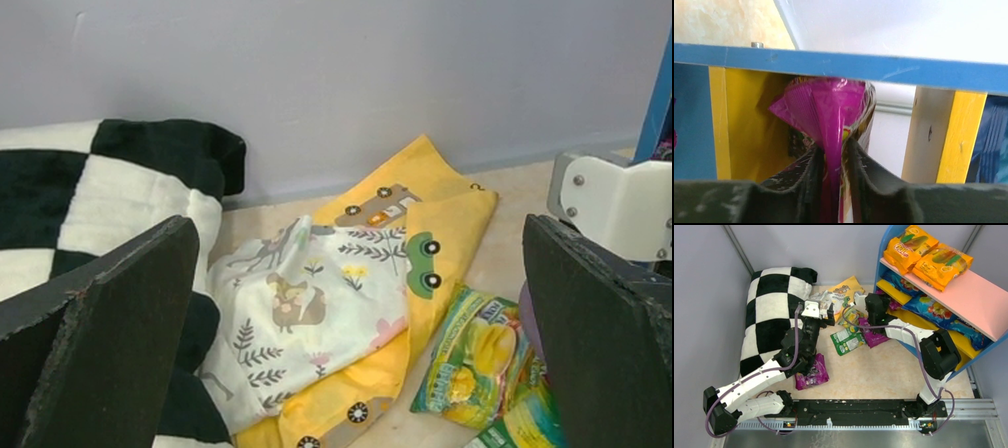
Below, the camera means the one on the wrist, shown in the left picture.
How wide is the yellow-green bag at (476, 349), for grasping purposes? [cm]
Looks like 7.7 cm.

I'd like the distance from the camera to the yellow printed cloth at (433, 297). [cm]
Roughly 56.2 cm.

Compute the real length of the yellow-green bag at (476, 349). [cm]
Approximately 12.1 cm.

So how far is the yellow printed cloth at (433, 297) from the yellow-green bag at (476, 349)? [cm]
~7.4 cm

